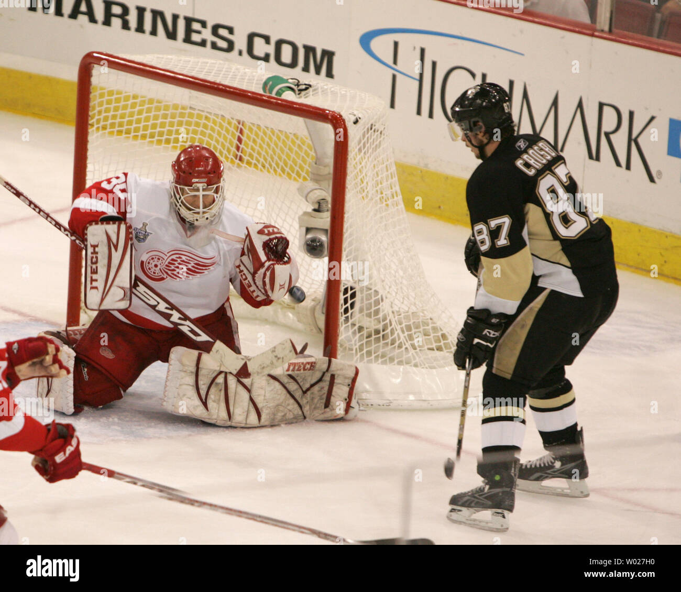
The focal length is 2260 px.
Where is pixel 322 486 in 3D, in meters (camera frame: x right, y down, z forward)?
(-0.05, 0.57, 6.80)

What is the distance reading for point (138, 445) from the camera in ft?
23.3

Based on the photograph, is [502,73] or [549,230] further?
[502,73]

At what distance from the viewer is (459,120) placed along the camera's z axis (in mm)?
6305

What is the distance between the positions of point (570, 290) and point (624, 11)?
4862mm

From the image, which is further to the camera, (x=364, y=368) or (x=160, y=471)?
(x=364, y=368)

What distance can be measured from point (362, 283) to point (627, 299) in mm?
2724

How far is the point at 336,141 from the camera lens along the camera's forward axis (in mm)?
7598

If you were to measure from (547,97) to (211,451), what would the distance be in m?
4.71

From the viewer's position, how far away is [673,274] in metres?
11.3

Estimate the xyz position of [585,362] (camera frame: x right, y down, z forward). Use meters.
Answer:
(1.02, 0.28, 9.40)

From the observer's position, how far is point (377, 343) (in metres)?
8.52

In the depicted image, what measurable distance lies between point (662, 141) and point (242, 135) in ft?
7.87

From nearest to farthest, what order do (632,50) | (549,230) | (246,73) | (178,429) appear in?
1. (549,230)
2. (178,429)
3. (246,73)
4. (632,50)

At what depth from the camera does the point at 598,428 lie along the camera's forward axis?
319 inches

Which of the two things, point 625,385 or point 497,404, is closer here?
point 497,404

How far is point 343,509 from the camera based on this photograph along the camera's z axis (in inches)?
255

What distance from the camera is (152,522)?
6082mm

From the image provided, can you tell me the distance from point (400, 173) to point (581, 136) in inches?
70.0

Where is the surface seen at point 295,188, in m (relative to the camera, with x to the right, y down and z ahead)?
(-0.18, -0.43, 8.97)

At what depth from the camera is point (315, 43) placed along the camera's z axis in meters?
12.7

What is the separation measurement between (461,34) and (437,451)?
473 centimetres

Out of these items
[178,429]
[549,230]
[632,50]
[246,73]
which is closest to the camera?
[549,230]
